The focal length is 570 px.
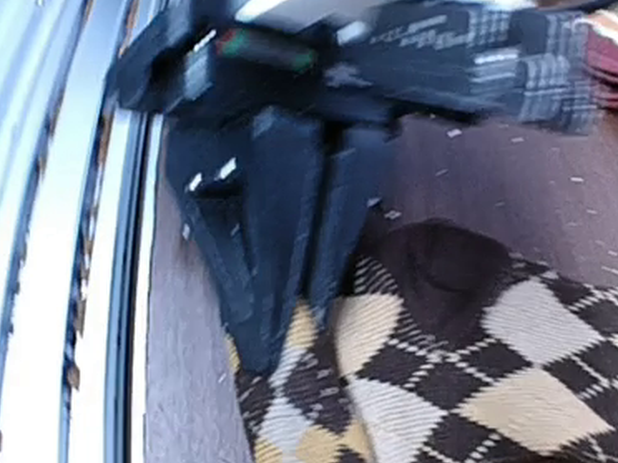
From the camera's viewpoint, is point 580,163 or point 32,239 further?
point 580,163

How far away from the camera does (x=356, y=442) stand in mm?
159

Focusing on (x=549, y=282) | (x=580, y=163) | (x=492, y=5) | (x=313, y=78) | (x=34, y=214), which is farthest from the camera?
(x=580, y=163)

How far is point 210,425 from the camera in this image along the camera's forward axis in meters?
0.185

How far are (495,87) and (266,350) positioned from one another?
108 millimetres

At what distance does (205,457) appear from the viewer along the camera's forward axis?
17.9 cm

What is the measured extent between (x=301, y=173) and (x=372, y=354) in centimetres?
6.9

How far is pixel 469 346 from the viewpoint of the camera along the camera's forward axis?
0.617 ft

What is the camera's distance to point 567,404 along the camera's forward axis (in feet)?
0.582

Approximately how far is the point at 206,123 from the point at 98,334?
92 mm

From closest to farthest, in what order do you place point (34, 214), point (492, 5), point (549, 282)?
point (492, 5) → point (549, 282) → point (34, 214)

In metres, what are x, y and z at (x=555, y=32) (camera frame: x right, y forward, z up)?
(0.047, 0.096, 0.038)

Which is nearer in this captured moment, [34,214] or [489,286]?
[489,286]

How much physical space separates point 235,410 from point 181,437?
0.068ft

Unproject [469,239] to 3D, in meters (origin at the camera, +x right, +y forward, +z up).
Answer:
(0.060, 0.205, -0.003)

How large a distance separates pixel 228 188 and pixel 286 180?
0.112 ft

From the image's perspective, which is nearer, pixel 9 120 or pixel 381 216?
pixel 381 216

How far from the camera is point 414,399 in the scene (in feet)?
0.590

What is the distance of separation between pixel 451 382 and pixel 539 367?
0.033 metres

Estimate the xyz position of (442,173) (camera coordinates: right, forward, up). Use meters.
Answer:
(0.059, 0.244, 0.026)

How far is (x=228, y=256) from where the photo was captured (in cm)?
18.5

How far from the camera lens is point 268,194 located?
0.156 m

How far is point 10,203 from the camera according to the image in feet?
0.751
